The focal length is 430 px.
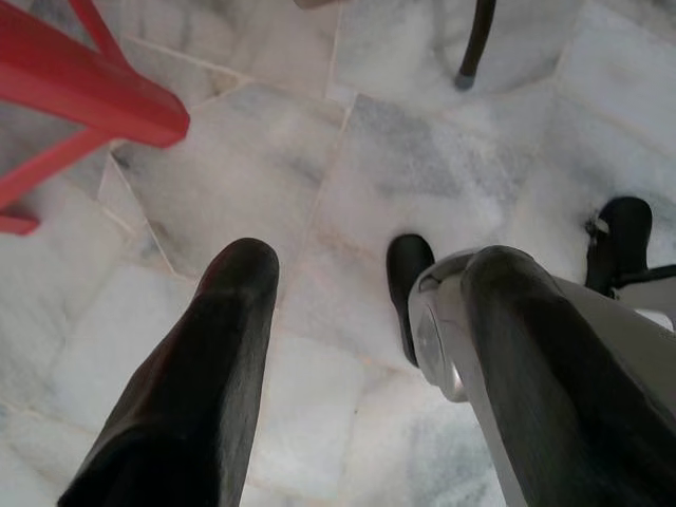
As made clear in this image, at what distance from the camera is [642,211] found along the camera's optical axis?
1.940 feet

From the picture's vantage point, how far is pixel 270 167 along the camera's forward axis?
63.5 cm

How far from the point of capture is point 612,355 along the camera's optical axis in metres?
0.07

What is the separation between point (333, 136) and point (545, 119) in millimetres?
305

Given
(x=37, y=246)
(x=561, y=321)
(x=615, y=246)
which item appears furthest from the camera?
(x=37, y=246)

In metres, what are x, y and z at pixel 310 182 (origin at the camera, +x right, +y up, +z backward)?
(-0.047, 0.105, -0.633)

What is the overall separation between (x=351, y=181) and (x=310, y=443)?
411mm

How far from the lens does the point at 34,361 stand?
2.261 feet

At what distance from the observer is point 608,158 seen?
606 millimetres

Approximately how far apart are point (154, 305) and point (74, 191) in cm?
21.5

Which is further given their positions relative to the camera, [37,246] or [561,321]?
[37,246]

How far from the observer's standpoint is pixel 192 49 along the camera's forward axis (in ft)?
2.05

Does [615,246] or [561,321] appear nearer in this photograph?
[561,321]

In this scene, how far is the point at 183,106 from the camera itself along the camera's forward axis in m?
0.63

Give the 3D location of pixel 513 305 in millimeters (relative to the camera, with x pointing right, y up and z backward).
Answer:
(32, -10, -78)

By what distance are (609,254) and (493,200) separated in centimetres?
17.5

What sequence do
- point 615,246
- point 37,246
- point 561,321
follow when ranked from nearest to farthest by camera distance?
point 561,321, point 615,246, point 37,246

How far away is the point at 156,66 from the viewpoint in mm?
630

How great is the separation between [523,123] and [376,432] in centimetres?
51.0

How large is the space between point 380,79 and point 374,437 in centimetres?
53.8

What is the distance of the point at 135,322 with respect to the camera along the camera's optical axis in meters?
0.67

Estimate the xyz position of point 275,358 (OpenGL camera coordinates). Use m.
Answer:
(-0.103, -0.163, -0.660)
